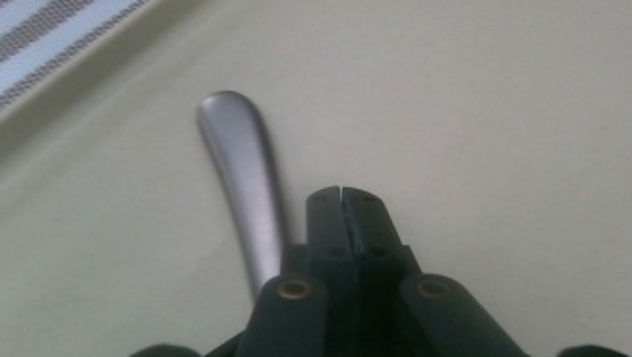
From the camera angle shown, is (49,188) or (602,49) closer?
(49,188)

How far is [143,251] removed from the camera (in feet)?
0.366

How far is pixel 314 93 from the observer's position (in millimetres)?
134

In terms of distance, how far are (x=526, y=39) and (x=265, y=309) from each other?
13.3cm

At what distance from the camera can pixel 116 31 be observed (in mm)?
128

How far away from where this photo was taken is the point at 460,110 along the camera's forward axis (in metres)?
0.134

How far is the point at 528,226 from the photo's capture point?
119mm

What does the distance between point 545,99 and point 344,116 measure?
65 millimetres

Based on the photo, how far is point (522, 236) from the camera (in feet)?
0.387

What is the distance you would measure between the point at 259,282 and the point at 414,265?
0.133 feet

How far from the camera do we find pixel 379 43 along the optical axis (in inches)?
5.65

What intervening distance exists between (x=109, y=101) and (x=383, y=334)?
10.7 centimetres

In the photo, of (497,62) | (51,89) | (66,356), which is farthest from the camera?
(497,62)

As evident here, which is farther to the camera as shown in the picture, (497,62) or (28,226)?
(497,62)

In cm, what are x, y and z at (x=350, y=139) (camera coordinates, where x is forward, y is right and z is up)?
(12.8, 1.0, 1.2)

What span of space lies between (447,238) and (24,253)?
0.116 m

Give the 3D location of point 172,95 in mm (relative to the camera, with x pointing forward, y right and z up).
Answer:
(132, -45, 26)

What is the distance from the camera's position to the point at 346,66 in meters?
0.139

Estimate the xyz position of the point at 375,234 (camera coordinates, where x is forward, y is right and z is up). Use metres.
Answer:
(0.082, 0.012, -0.011)

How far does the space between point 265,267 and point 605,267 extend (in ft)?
0.302

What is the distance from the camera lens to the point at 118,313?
105 millimetres

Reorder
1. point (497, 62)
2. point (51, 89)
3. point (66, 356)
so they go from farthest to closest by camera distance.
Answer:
point (497, 62) → point (51, 89) → point (66, 356)
